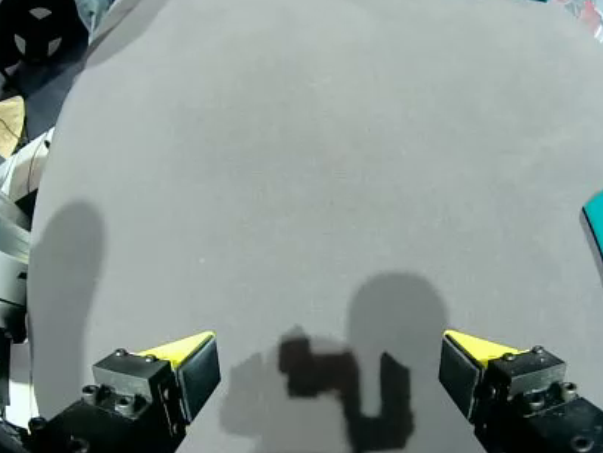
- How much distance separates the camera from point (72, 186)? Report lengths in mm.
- roughly 300 mm
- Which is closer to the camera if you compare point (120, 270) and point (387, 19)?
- point (120, 270)
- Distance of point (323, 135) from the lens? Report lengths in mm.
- roughly 275 mm
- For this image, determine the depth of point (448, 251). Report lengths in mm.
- roughly 222 mm
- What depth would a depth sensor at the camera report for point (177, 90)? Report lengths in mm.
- roughly 328 mm
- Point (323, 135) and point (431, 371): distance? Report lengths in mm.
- roughly 217 mm
